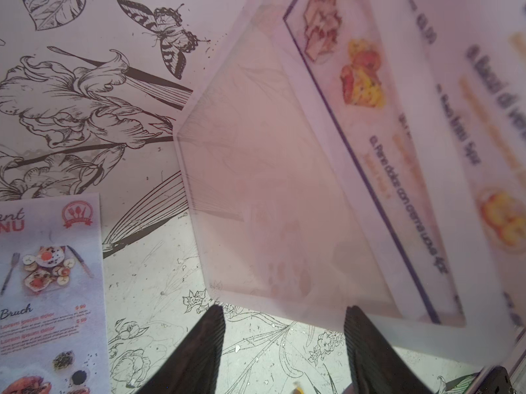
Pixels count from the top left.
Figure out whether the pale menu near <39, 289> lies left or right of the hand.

Left.

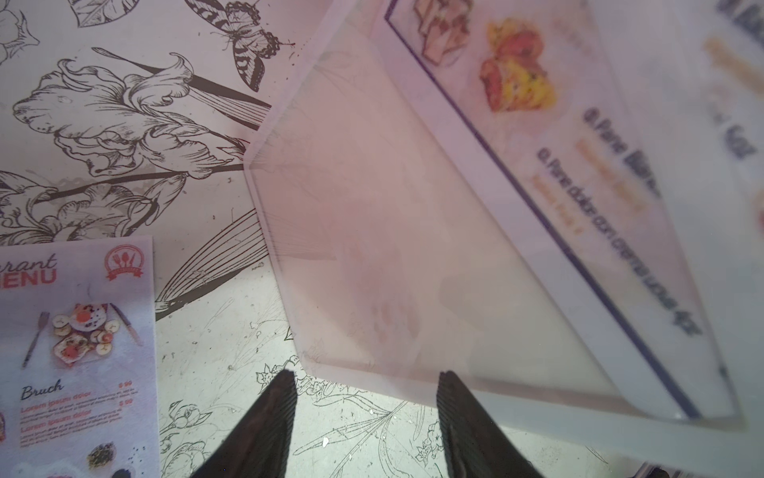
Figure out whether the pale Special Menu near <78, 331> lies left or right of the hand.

Left.

